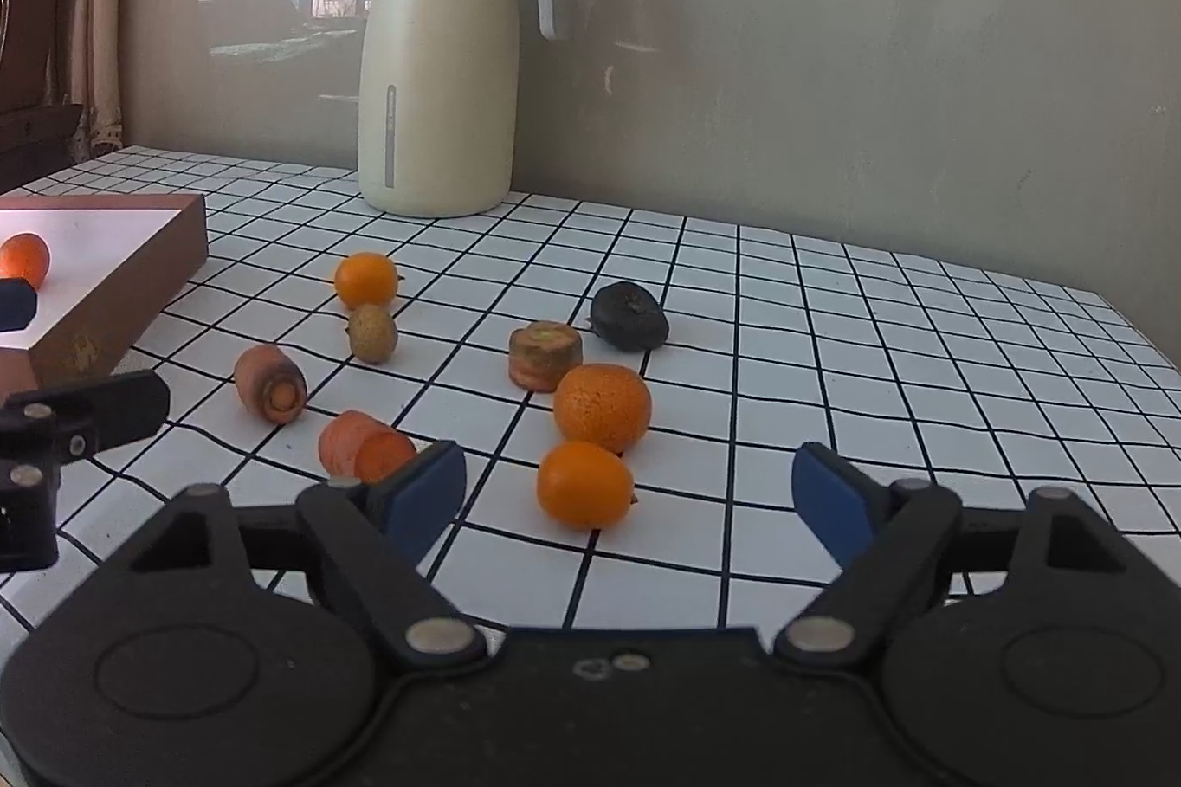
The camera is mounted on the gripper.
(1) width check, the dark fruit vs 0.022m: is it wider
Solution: Yep.
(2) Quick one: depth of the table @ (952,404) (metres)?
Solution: 0.328
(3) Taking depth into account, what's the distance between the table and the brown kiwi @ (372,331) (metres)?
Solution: 0.309
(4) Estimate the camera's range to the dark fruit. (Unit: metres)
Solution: 0.339
